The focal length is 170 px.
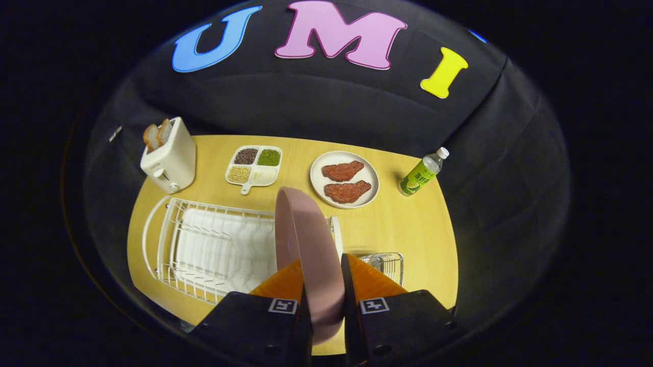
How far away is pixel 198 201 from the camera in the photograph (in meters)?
0.347

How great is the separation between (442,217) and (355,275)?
50.7 cm

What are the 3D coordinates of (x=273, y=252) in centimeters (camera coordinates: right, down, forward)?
(-12.3, 15.3, 32.2)

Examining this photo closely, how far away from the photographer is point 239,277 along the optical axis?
0.892 ft

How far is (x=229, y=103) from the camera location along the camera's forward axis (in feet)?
1.386

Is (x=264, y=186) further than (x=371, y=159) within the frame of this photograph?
No

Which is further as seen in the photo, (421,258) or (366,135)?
(366,135)

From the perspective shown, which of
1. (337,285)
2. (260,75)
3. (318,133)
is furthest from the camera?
(318,133)

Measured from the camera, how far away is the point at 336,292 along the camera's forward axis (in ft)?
0.268

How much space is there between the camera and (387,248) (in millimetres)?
381

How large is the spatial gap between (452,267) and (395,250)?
0.238 m

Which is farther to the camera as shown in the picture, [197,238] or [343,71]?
[343,71]

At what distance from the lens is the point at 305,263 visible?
0.305ft

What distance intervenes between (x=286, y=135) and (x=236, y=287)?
59.1 centimetres

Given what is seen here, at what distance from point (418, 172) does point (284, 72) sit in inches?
20.52

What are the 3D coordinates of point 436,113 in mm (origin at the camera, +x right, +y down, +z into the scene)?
(462, -380, 543)

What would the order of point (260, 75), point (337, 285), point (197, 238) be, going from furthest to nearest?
point (260, 75) > point (197, 238) > point (337, 285)

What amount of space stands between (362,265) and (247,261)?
0.293 meters

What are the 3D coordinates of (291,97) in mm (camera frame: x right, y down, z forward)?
(-128, -349, 460)

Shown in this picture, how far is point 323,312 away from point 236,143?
581mm

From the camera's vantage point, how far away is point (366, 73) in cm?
39.8

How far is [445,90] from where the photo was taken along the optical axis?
1.393 feet

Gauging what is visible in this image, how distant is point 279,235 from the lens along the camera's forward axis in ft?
0.759
